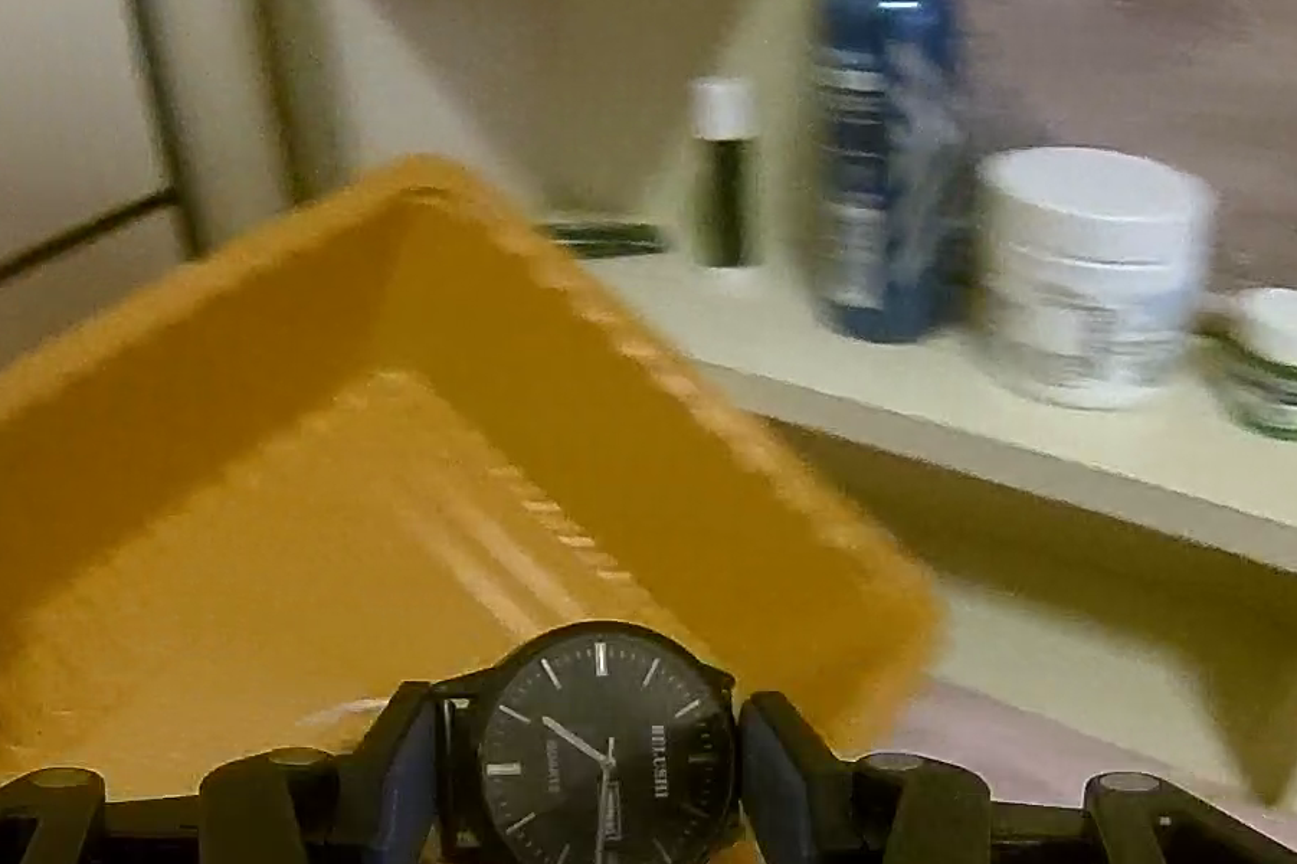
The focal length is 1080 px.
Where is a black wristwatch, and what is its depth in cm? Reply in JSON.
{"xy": [606, 781], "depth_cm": 11.8}
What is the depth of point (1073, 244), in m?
0.248
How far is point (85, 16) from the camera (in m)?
0.448
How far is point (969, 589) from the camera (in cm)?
36.0
